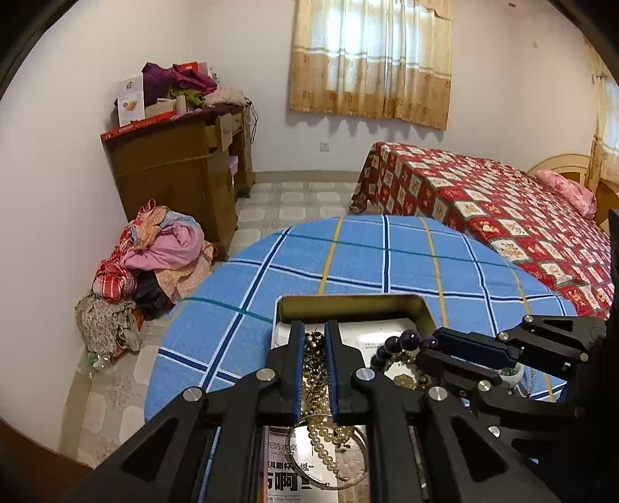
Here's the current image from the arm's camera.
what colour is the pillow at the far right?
pink
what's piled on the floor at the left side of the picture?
a heap of clothes
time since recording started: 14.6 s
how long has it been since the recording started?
it's been 14.6 seconds since the recording started.
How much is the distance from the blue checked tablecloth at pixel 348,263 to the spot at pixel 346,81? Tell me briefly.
About 1949 millimeters.
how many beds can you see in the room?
one
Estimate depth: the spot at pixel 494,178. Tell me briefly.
About 888 millimeters from the camera.
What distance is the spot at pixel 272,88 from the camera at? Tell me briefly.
Somewhere near 1568 millimeters.
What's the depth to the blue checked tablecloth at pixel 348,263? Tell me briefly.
Close to 320 millimeters.
